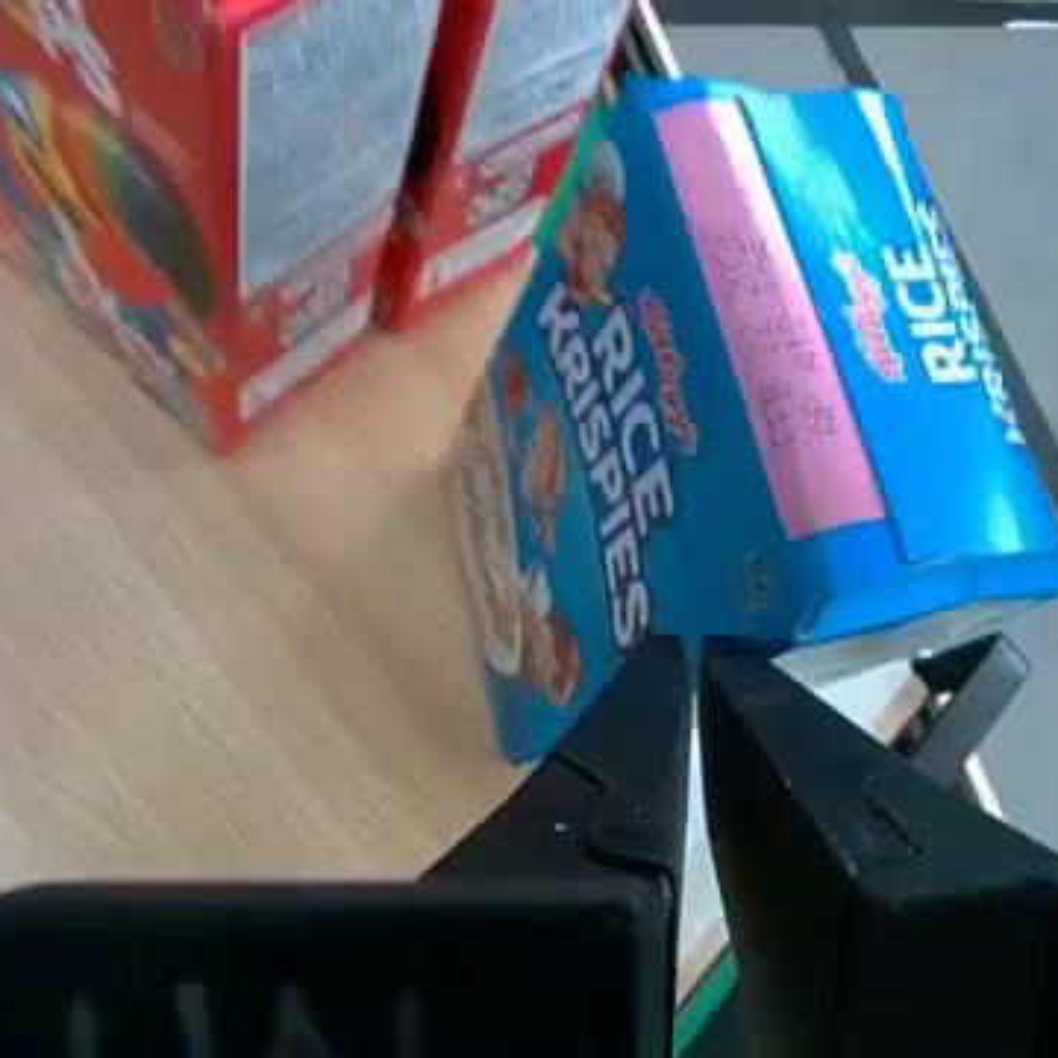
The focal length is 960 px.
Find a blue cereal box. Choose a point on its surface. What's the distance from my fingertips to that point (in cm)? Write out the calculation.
Where the fingertips would meet: at (716, 689), depth ~ 10.9 cm
Blue cereal box: at (747, 471), depth ~ 10.7 cm
Forward = object depth - fingertip depth = 10.7 - 10.9 = -0.2 cm
Right of the fingertips ~ 0.3 cm
Down from the fingertips ~ -2.5 cm
Straight-line distance = sqrt(forward**2 + right**2 + down**2) = sqrt((-0.2)**2 + 0.3**2 + (-2.5)**2) = 2.5 cm
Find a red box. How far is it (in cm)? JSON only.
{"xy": [177, 130], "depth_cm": 12.1}
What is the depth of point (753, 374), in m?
0.11
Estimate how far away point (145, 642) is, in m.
0.19
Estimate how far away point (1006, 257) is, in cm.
177.6
